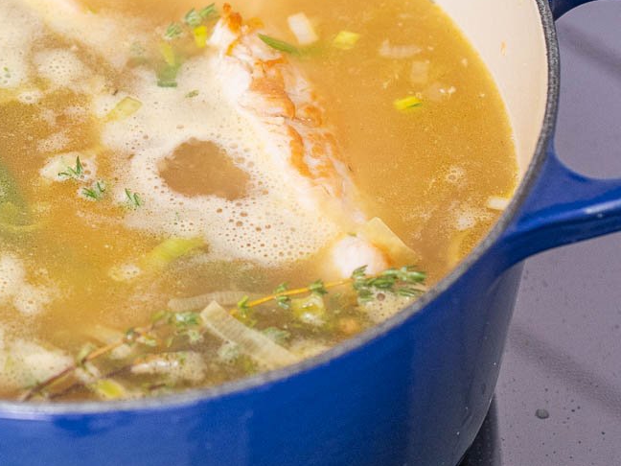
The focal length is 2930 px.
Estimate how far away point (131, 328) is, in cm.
74.8
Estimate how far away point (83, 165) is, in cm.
80.1
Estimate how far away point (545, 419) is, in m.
0.799
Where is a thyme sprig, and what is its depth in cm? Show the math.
Location: (239, 310)
Edges: (23, 393), (420, 269)
Span in the image = √((420 - 23)² + (393 - 269)²) = 416 px
True span ≈ 10.6 cm
Depth = focal length × true span / span in the image = 2930 × 10.6 / 416 = 74.7 cm
